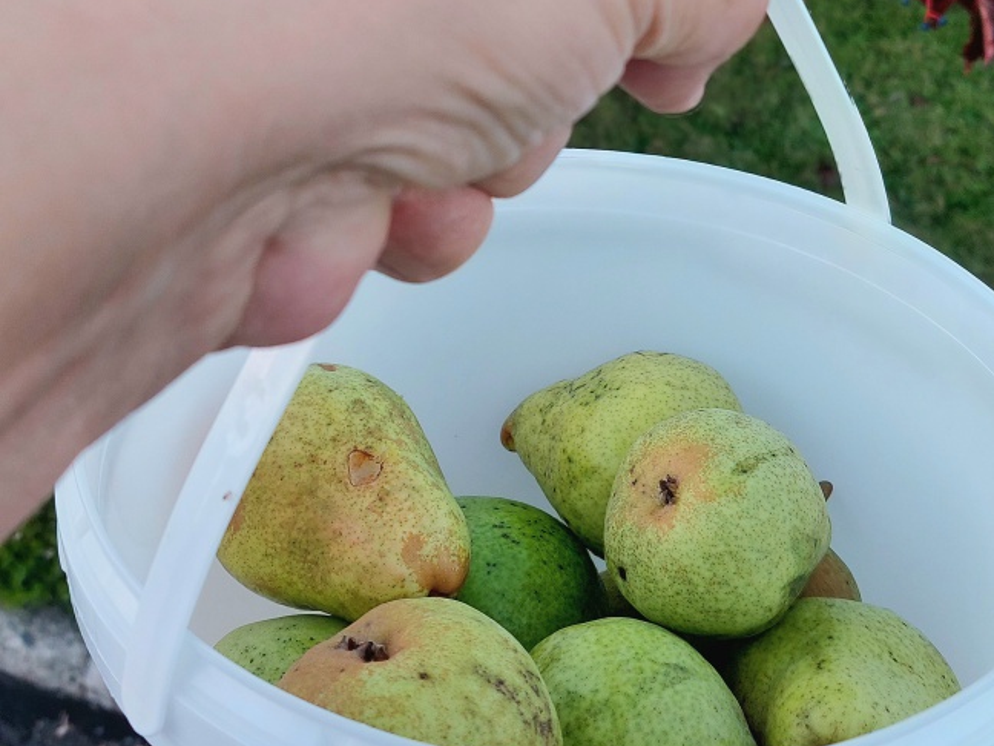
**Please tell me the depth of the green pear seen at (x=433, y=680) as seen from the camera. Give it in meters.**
Roughly 0.442m.

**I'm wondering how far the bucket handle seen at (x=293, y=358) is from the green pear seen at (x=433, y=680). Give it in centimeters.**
Roughly 8.8cm.

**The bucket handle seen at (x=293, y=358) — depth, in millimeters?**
Roughly 410mm.

